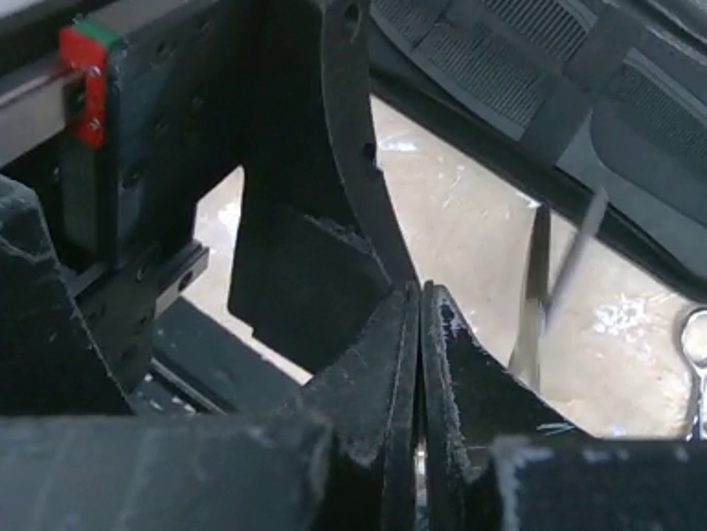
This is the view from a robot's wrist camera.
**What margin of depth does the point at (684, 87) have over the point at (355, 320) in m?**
0.125 metres farther.

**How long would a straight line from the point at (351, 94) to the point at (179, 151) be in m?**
0.037 metres

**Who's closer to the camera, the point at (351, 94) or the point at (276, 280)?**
That's the point at (351, 94).

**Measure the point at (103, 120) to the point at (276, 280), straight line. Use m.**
The distance is about 0.072 metres.

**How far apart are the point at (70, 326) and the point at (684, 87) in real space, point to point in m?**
Just about 0.283 metres.

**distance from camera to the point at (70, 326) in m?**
Estimated at 0.101 metres.

